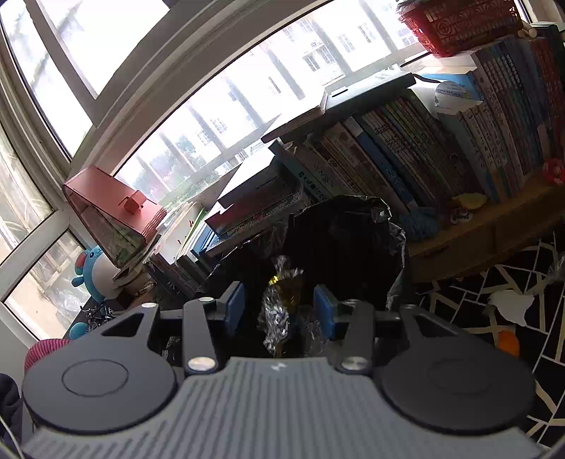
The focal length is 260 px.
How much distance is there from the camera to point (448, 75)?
0.866 feet

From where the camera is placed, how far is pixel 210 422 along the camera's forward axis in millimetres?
38

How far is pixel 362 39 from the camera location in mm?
434

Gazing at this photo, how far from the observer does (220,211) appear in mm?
416

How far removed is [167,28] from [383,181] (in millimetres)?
457

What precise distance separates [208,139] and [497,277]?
0.673m

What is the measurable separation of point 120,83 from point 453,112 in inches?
23.00

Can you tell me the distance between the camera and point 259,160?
0.425 metres

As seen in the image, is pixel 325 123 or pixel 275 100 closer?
pixel 325 123

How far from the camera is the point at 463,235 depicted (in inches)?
12.83

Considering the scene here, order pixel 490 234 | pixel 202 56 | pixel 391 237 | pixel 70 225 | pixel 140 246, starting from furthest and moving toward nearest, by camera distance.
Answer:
pixel 70 225, pixel 140 246, pixel 202 56, pixel 490 234, pixel 391 237

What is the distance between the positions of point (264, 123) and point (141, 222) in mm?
351

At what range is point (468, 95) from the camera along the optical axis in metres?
0.254

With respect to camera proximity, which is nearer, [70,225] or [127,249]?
[127,249]

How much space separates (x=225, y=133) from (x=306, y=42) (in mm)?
287

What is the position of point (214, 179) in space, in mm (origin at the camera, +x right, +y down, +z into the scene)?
(-170, -118, 670)

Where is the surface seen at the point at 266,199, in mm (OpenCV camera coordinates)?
(-20, -38, 401)

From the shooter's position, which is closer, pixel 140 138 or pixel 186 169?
pixel 140 138

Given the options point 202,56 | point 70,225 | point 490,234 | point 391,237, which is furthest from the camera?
point 70,225

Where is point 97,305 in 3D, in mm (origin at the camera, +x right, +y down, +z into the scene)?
(-512, 230, 587)

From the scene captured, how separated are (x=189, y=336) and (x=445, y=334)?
0.079 metres

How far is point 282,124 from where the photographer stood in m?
0.325

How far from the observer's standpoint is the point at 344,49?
455 millimetres
